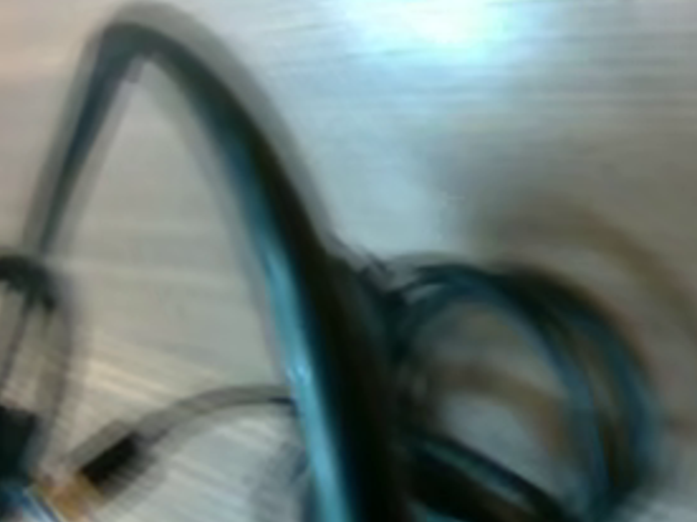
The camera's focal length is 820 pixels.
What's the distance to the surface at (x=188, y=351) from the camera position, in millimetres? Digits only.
358
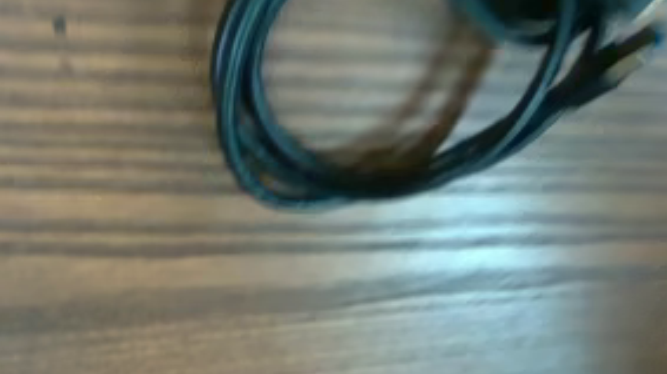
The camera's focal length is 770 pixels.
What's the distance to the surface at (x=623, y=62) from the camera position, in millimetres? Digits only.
218
